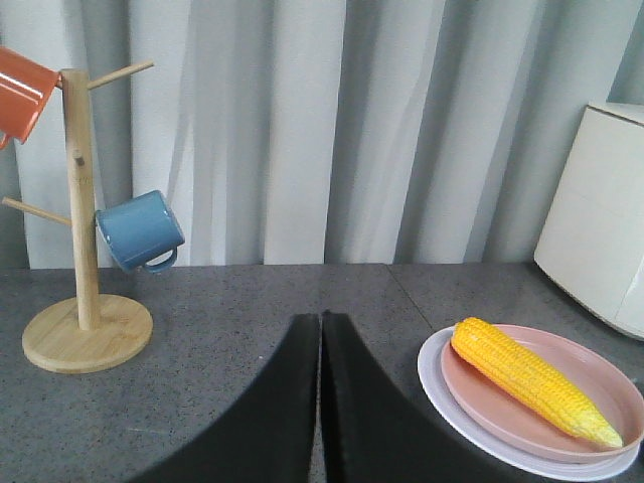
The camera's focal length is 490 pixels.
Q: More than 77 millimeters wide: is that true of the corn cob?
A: no
